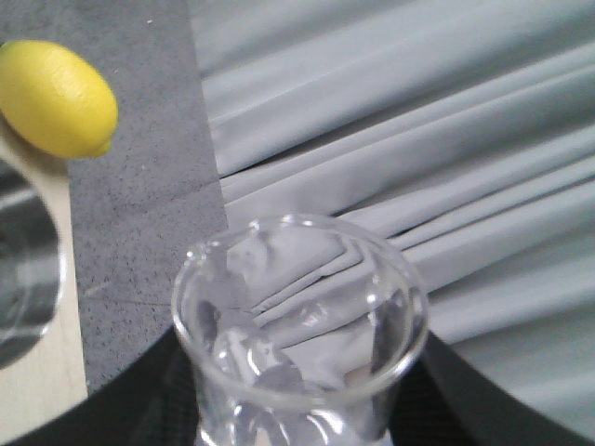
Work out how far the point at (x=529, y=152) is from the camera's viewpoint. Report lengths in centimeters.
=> 56.6cm
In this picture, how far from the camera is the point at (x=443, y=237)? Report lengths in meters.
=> 0.563m
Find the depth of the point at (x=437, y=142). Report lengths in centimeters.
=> 60.0cm
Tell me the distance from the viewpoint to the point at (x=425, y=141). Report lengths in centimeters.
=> 59.9cm
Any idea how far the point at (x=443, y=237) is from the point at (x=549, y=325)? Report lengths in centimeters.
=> 15.1cm
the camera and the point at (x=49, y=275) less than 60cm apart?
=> Yep
